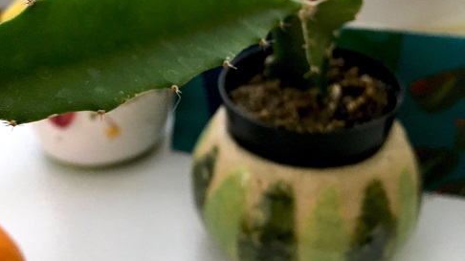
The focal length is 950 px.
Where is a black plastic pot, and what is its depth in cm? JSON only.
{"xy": [300, 141], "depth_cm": 33.0}
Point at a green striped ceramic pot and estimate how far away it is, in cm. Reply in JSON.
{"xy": [305, 207], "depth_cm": 33.4}
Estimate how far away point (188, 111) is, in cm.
44.1
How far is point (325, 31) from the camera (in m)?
0.329
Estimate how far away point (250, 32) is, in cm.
29.8
